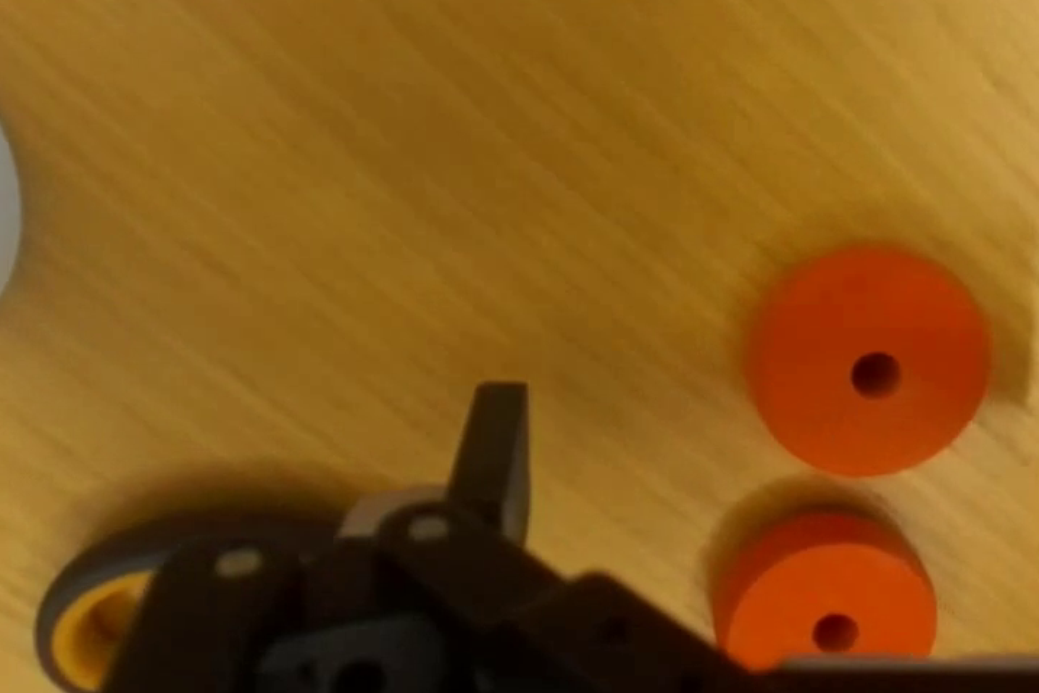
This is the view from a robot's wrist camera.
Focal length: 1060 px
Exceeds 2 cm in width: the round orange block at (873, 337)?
yes
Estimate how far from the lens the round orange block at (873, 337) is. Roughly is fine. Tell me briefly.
16 cm from the camera.
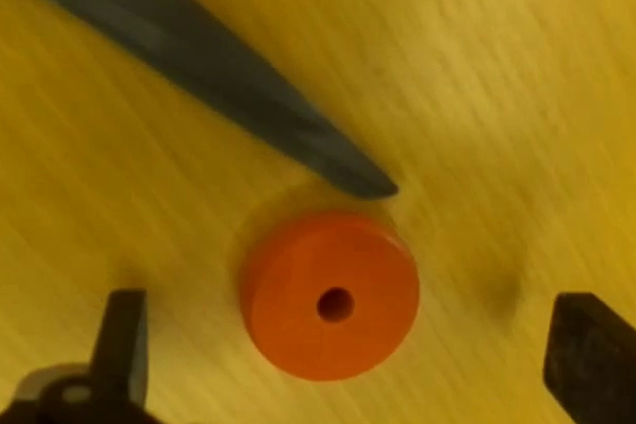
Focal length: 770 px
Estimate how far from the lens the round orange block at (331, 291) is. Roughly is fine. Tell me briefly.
16 cm from the camera.
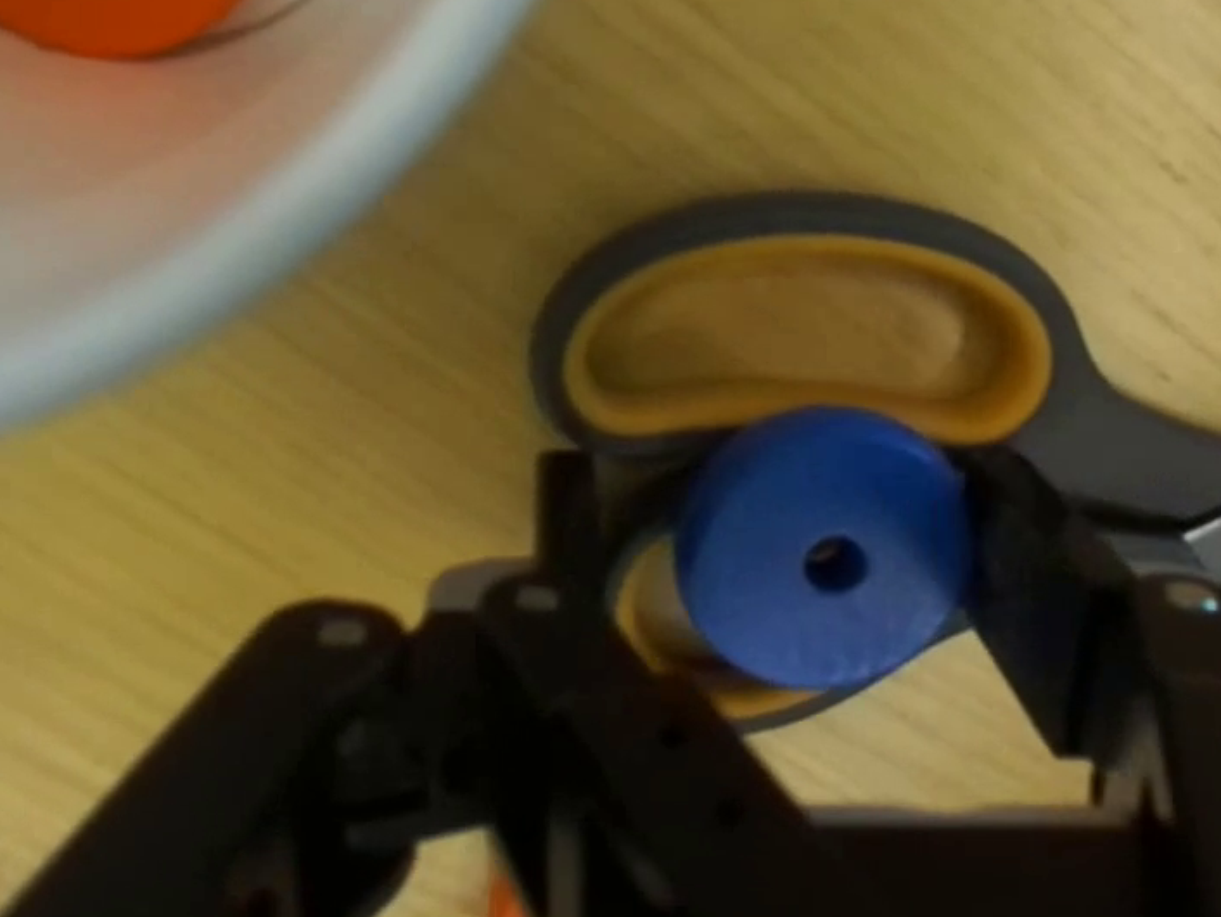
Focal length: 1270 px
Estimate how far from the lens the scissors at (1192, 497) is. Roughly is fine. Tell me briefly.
17 cm from the camera.
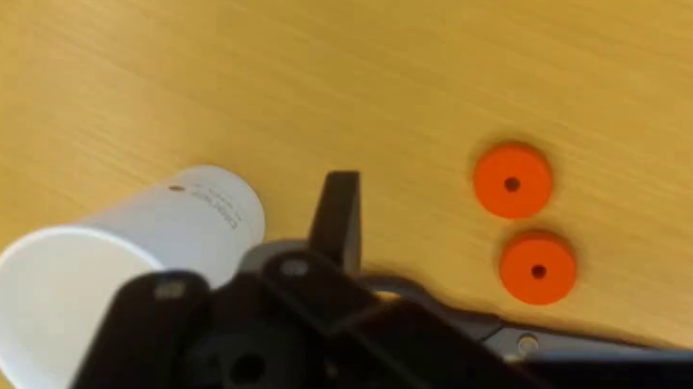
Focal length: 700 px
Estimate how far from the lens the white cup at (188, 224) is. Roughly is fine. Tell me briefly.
29 cm from the camera.
